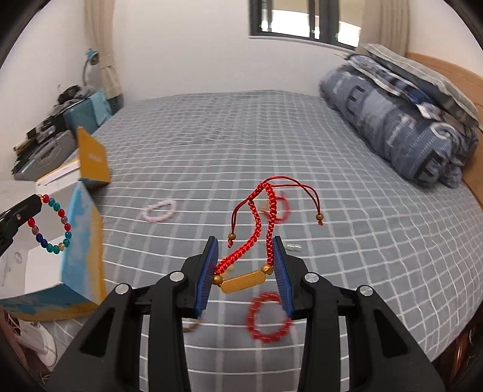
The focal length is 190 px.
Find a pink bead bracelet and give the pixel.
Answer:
(160, 209)

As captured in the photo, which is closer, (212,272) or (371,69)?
(212,272)

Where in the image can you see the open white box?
[36, 260]

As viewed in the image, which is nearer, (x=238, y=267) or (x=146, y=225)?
(x=238, y=267)

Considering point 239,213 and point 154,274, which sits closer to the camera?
point 154,274

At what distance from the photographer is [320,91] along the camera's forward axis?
1.007m

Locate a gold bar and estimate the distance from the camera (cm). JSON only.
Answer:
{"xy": [243, 281], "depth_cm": 10.8}

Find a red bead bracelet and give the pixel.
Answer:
(268, 317)

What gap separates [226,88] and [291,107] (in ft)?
1.496

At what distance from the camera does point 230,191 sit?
424 millimetres

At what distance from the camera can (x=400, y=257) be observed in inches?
10.30

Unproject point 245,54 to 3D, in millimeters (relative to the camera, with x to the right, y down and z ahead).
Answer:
(-3, -865, 894)

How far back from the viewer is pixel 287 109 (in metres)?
0.878

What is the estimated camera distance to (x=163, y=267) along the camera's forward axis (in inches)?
10.81

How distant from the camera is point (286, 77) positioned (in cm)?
98.0

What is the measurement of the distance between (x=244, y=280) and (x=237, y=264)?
186 mm

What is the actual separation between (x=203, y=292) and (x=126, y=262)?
0.962 ft

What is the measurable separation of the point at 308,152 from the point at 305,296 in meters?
0.583

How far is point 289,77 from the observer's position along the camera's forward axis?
98.1 centimetres

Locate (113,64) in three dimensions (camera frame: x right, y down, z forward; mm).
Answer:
(-953, -953, 811)

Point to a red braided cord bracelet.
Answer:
[256, 229]

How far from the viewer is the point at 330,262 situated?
0.280 m
